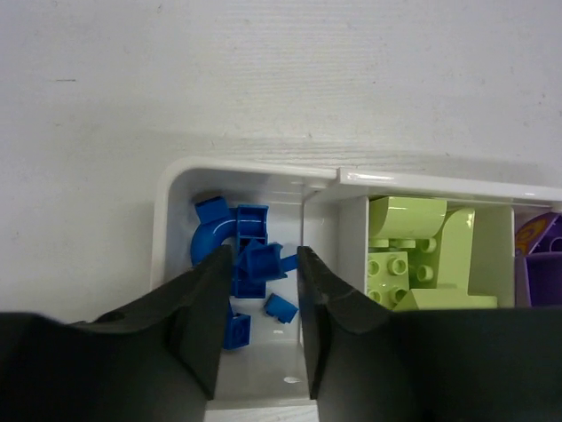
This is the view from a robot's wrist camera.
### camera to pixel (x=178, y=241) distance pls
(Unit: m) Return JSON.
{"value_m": 0.16}

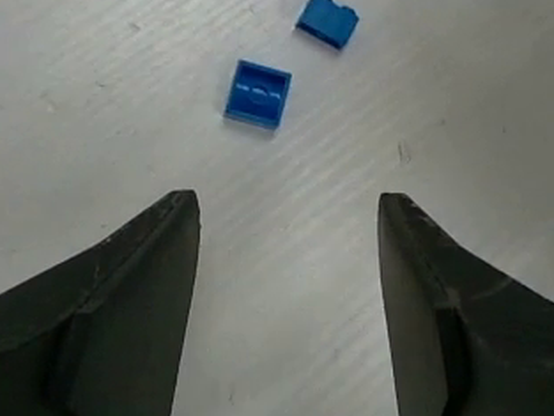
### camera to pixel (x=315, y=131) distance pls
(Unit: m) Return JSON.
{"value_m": 0.20}

